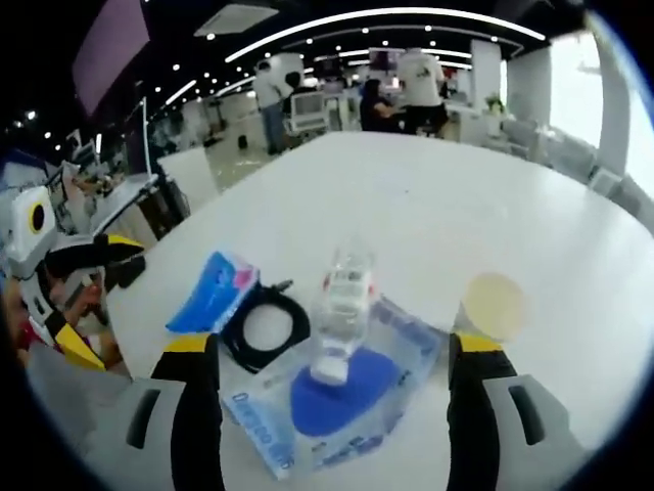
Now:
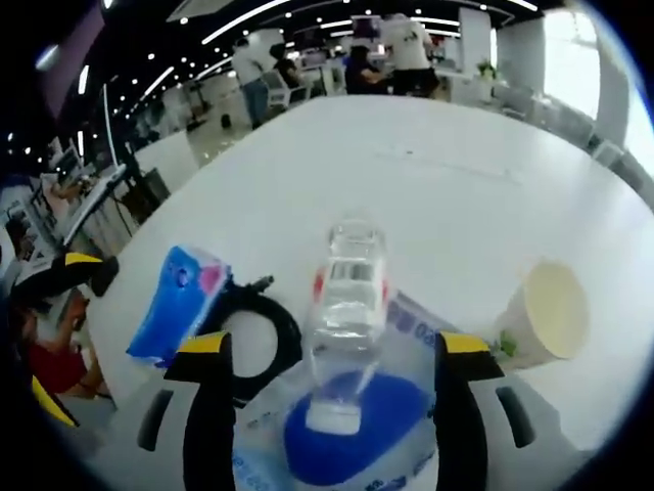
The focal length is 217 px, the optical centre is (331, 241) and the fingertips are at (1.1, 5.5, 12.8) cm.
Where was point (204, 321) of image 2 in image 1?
[236, 310]
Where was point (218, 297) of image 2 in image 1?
[248, 293]
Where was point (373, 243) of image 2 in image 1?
[366, 260]
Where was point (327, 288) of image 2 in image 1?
[331, 287]
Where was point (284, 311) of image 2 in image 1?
[298, 306]
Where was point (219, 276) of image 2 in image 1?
[250, 278]
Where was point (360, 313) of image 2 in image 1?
[351, 303]
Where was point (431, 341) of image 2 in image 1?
[404, 330]
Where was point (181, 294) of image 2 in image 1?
[218, 288]
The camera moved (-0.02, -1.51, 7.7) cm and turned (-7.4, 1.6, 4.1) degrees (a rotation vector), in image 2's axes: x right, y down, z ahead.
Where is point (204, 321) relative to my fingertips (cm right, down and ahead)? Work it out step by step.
Match in image 1: (236, 310)
Lens distortion: too large to triangulate
Depth: about 15.8 cm
Right of the camera: about -11.1 cm
Down from the camera: about 7.0 cm
Offset = (right, down, depth) - fingertips = (-11.1, 7.0, 15.8) - (1.1, 5.5, 12.8) = (-12.2, 1.5, 3.0) cm
Between the fingers? no
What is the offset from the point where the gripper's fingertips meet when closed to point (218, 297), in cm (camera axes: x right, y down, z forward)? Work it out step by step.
Match in image 1: (248, 293)
Lens distortion: too large to triangulate
Depth: about 17.7 cm
Right of the camera: about -10.5 cm
Down from the camera: about 5.1 cm
Offset = (right, down, depth) - fingertips = (-10.5, 5.1, 17.7) - (1.1, 5.5, 12.8) = (-11.6, -0.4, 4.9) cm
Between the fingers? no
